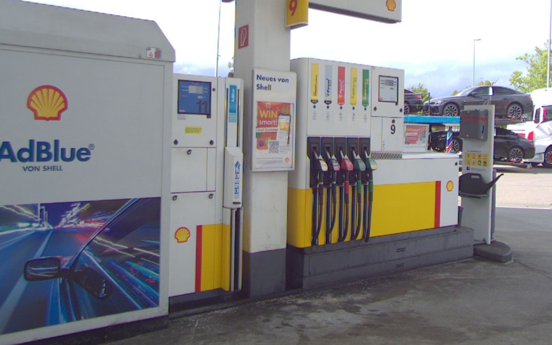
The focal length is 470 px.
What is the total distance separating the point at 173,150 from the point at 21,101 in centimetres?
115

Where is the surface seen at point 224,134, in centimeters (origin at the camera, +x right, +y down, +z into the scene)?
(-44, -31, 401)

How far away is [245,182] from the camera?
422cm

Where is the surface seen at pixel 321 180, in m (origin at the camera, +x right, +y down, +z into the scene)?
(0.43, 0.07, 4.57)

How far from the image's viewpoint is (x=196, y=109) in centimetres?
389

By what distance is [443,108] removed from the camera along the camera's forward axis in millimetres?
20710

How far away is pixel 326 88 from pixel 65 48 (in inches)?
93.0

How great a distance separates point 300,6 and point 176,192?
73.0 inches

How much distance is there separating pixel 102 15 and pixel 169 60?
1.82ft

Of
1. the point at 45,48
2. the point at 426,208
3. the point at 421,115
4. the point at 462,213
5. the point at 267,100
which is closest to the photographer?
the point at 45,48

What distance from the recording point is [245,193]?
4.23m

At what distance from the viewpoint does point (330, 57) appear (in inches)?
176

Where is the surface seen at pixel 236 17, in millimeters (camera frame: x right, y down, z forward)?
(-364, -1371, 4263)

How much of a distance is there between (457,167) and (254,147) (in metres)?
3.37

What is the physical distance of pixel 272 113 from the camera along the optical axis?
4.28 metres

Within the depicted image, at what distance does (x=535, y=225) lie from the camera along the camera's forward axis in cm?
828

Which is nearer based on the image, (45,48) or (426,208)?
(45,48)

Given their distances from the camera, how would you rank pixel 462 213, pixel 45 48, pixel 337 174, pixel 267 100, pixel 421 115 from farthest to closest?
pixel 421 115
pixel 462 213
pixel 337 174
pixel 267 100
pixel 45 48

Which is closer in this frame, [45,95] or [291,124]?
[45,95]

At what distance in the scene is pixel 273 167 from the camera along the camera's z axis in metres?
4.33

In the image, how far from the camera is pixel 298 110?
14.4 feet

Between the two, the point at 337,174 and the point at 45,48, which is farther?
the point at 337,174

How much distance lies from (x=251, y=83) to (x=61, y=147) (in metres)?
1.64
